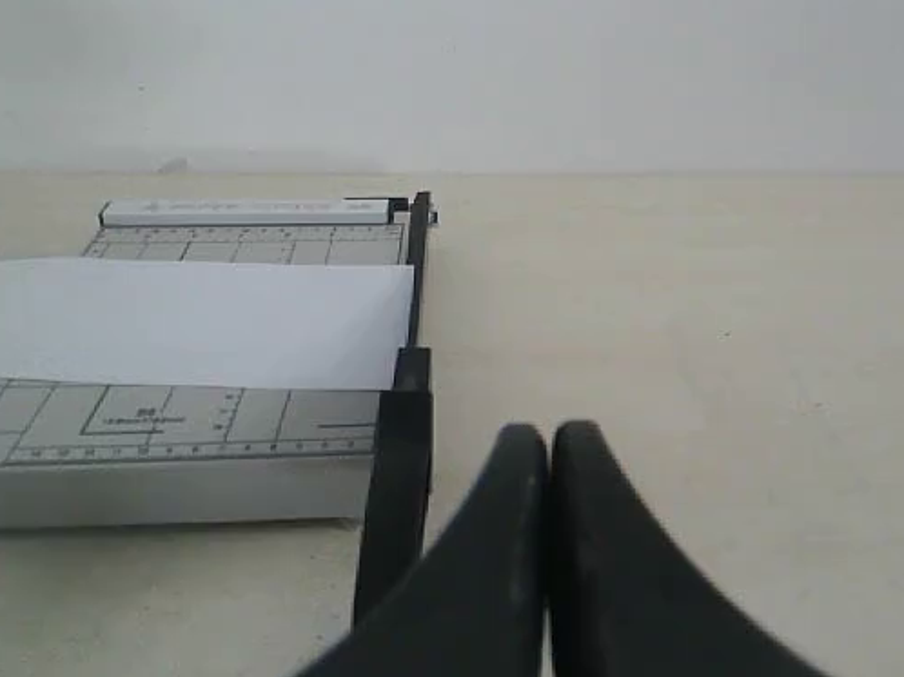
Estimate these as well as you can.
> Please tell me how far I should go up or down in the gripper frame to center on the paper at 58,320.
down by 112 mm
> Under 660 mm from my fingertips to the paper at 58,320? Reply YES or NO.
YES
